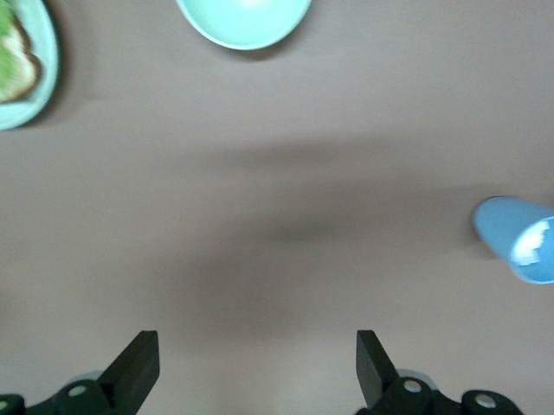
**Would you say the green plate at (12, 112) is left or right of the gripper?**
Left.

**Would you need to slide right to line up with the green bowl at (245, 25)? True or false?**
False.

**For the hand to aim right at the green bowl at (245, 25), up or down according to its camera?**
Up.

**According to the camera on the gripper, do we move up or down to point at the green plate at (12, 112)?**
Up.

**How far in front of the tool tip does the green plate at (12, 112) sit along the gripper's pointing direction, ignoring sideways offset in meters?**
About 0.246 metres.

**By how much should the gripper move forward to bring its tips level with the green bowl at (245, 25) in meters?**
About 0.214 metres.

